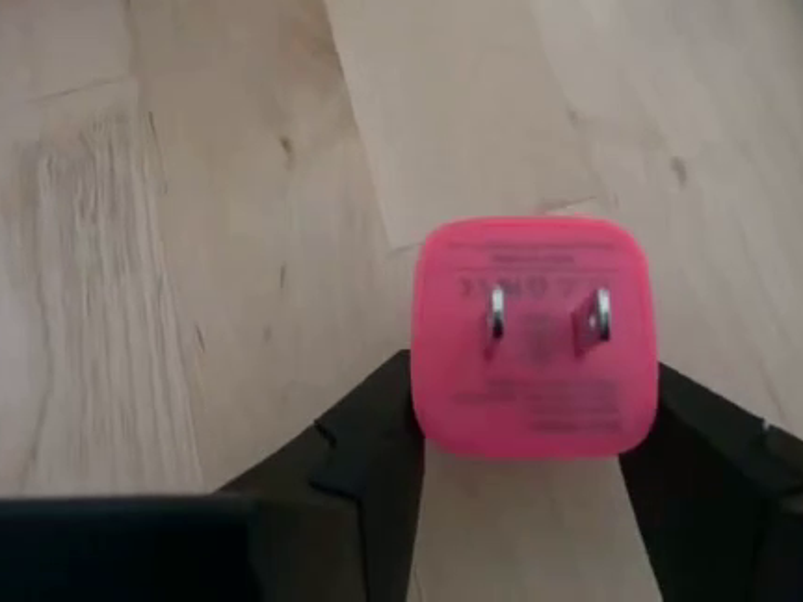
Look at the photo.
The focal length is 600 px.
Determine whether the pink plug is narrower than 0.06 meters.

yes

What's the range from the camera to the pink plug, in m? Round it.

about 0.08 meters

